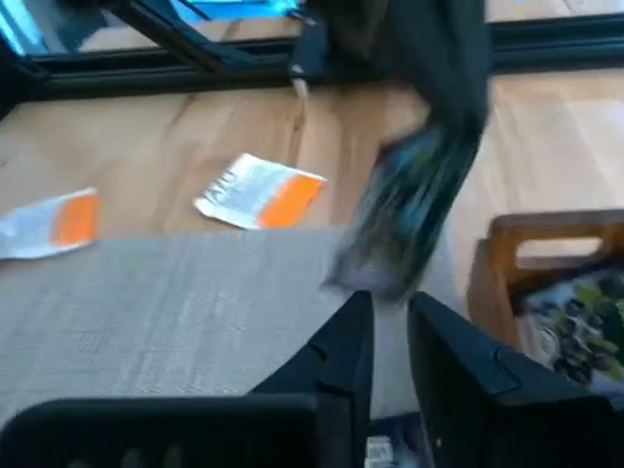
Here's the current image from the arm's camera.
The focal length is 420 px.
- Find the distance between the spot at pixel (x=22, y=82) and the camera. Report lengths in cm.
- Approximately 45.7 centimeters.
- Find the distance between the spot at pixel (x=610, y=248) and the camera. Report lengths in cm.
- Approximately 18.0 centimeters.
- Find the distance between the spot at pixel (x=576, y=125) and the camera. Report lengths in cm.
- Approximately 31.6 centimeters.
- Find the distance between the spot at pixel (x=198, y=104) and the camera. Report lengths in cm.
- Approximately 42.4 centimeters.
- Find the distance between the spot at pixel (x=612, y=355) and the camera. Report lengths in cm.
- Approximately 15.6 centimeters.
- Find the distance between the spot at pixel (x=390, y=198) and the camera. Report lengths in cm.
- Approximately 12.5 centimeters.
